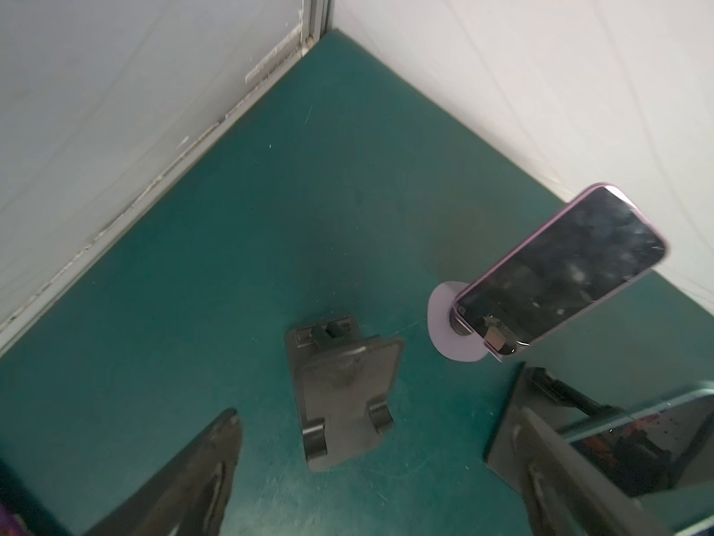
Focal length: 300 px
**Question:** How far is the purple-cased phone at x=563, y=269 from where the picture was taken? Roughly is fine.
**Answer:** 22 cm.

**Question:** Do you think pixel x=295, y=173 or pixel x=373, y=52 is closer to the camera?
**Answer:** Pixel x=295, y=173.

**Question:** what is distance between the purple-cased phone at x=563, y=269 and pixel x=466, y=102
Roughly is fine.
**Answer:** 28 cm.

**Question:** Pixel x=466, y=102 vs pixel x=108, y=167, which is nearer the lens?
**Answer:** Pixel x=108, y=167.

